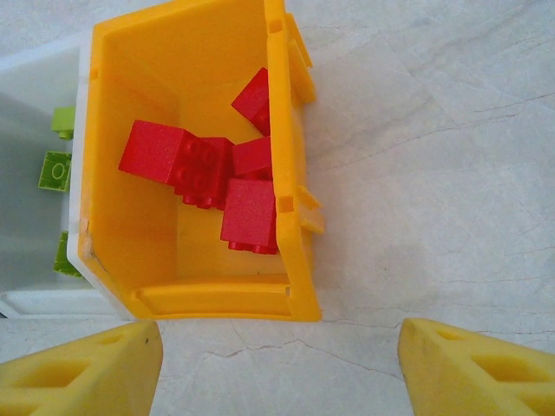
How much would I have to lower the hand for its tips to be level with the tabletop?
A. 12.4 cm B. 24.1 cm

A

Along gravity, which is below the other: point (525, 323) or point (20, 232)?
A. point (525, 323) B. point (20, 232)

A

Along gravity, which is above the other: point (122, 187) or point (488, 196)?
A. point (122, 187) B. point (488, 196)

A

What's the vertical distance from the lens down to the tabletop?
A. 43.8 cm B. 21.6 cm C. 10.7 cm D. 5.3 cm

B

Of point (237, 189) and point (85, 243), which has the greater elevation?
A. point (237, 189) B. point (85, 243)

B

